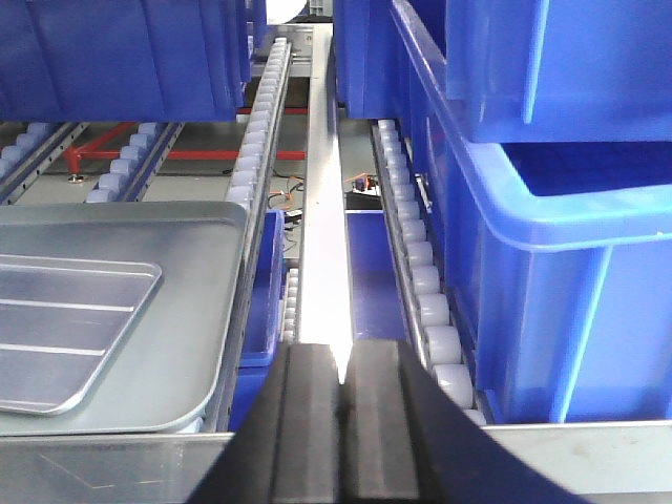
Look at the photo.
Prompt: Straight-line distance, the silver tray at pixel (63, 326) to the bright steel rail at pixel (319, 209)?
Response: 9.2 inches

Prompt: In this picture, how far from the camera is the bright steel rail at pixel (319, 209)?
Response: 19.3 inches

Prompt: What depth does the camera see the spot at pixel (264, 436) at?
Response: 3.1 inches

